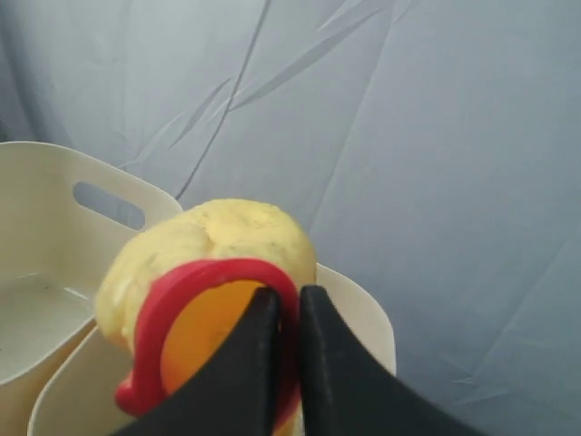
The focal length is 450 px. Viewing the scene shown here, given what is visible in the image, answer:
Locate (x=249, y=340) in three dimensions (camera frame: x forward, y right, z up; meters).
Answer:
(0.087, -0.008, -0.028)

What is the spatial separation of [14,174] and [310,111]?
297 millimetres

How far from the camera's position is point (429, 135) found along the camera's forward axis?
47.1 cm

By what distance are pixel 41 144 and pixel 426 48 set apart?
1.228 ft

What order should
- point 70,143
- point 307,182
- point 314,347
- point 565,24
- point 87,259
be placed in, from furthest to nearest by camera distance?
point 70,143 > point 307,182 > point 87,259 > point 565,24 > point 314,347

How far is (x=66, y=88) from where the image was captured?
612 millimetres

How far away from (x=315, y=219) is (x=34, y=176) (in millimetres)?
301

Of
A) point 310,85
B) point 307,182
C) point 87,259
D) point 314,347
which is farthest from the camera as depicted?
point 307,182

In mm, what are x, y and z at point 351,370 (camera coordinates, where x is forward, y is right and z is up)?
(77, 11, -29)

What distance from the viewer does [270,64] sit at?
501 millimetres

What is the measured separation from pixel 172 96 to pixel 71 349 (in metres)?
0.381

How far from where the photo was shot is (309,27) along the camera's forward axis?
18.62 inches

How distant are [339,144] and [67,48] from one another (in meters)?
0.381

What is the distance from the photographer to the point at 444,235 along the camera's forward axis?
1.649 feet

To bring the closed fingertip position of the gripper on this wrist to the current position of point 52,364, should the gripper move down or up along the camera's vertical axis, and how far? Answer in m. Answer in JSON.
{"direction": "down", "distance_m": 0.052}

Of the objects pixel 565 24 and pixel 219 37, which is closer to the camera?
pixel 565 24

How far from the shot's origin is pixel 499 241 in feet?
1.593

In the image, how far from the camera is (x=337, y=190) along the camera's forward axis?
526mm

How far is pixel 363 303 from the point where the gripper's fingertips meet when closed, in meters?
0.263

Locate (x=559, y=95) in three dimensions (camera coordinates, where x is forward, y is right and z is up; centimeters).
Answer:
(42.1, 25.2, 9.6)

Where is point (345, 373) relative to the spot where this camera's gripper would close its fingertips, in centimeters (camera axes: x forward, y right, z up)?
(-4.5, 1.0, 0.3)

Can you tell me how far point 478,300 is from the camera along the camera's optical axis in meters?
0.516

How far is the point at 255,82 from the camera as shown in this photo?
0.513m

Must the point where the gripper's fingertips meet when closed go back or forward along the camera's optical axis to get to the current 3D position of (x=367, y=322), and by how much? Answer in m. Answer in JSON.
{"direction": "forward", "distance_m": 0.239}

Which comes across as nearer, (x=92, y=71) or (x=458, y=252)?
(x=458, y=252)

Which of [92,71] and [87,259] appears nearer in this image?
[87,259]

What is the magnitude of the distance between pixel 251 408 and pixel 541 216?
1.571ft
